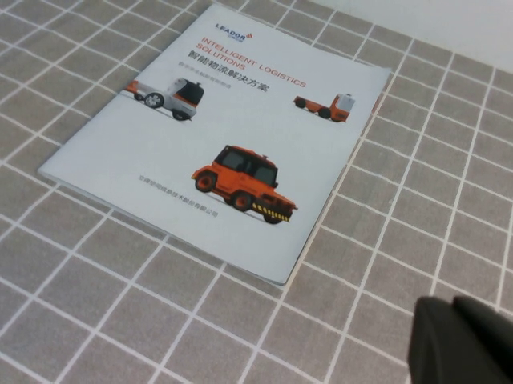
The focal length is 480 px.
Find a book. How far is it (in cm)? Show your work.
Pixel: (223, 148)
Edge pixels: (130, 81), (336, 179)
Size in the image = √((336 − 130)² + (179 − 81)²) = 228 px
Real size ≈ 21.5 cm
Depth = focal length × real size / size in the image = 480 × 21.5 / 228 = 45.3 cm
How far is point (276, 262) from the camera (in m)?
0.368
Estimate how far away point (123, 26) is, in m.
0.519
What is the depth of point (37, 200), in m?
0.373
